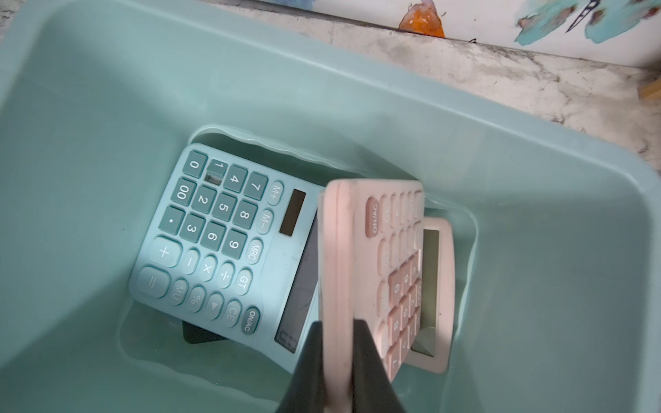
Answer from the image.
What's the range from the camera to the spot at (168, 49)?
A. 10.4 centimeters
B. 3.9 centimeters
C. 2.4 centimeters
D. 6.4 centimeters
A
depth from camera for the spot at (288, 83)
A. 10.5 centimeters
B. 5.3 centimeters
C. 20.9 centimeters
A
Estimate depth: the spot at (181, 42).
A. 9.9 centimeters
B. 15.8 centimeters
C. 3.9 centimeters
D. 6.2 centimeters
A
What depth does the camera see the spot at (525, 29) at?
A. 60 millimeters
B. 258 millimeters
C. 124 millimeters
B
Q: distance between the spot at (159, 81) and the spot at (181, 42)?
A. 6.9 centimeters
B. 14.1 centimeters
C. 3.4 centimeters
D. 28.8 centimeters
C
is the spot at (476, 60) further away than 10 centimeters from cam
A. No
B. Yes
B
